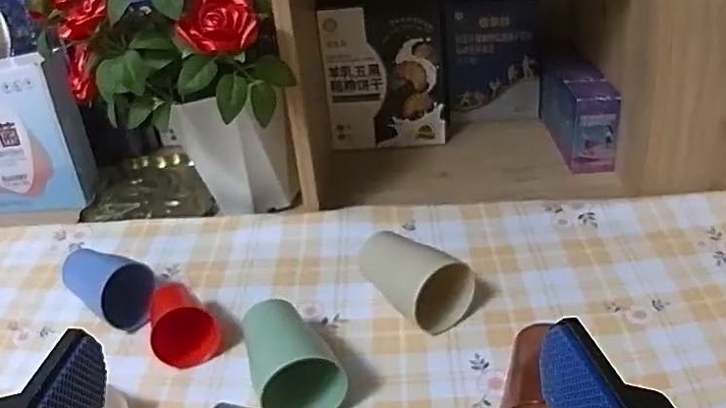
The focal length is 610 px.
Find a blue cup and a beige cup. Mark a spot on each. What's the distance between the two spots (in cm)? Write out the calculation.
Blue cup: pixel (109, 288), depth ≈ 57.6 cm
Beige cup: pixel (417, 283), depth ≈ 51.0 cm
Offset in the image plane ≈ 29.3 cm
Depth offset = 57.6 - 51.0 = 6.6 cm
Straight-line distance = sqrt(offset in the image plane^2 + depth offset^2) = sqrt(29.3^2 + 6.6^2) = 30.0 cm
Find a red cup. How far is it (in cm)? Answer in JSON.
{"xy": [186, 322], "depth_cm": 54.1}
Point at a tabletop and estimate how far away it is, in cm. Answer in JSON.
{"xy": [672, 273], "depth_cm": 55.2}
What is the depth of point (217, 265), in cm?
67.0
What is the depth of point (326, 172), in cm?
81.7
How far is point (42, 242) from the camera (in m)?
0.755
